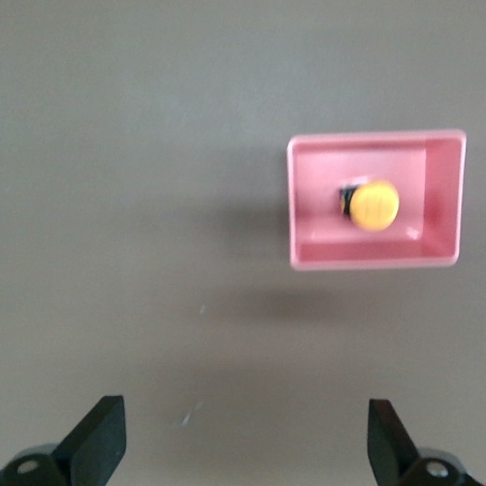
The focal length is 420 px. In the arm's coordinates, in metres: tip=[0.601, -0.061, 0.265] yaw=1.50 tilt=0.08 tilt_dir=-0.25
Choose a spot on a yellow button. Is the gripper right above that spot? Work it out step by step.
Yellow button: pixel (374, 206)
Going straight down, the gripper lands at: (268, 264)
Error right in the picture ≈ 0.088 m
Error up in the picture ≈ 0.065 m
Picture right, in the arm's axes = (cos(yaw), sin(yaw)) = (cos(1.50), sin(1.50)) = (0.071, 0.997)
Picture up, in the arm's axes = (-sin(yaw), cos(yaw)) = (-0.997, 0.071)
Move = error right · picture right + error up · picture up = 0.088 · (0.071, 0.997) + 0.065 · (-0.997, 0.071) = (-0.059, 0.092) m
Target = tip + move = (0.601, -0.061) + (-0.059, 0.092) = (0.542, 0.031) m
Length of the move = √((-0.059)² + 0.092²) = 0.109 m
Lined up (within 0.02 m)? 0.109 ≥ 0.02, so no
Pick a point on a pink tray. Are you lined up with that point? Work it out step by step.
Pink tray: pixel (421, 163)
Going straight down, the gripper lands at: (268, 264)
Error right in the picture ≈ 0.151 m
Error up in the picture ≈ 0.101 m
Picture right, in the arm's axes = (cos(yaw), sin(yaw)) = (cos(1.50), sin(1.50)) = (0.071, 0.997)
Picture up, in the arm's axes = (-sin(yaw), cos(yaw)) = (-0.997, 0.071)
Move = error right · picture right + error up · picture up = 0.151 · (0.071, 0.997) + 0.101 · (-0.997, 0.071) = (-0.090, 0.158) m
Target = tip + move = (0.601, -0.061) + (-0.090, 0.158) = (0.511, 0.097) m
Length of the move = √((-0.090)² + 0.158²) = 0.182 m
Lined up (within 0.02 m)? 0.182 ≥ 0.02, so no
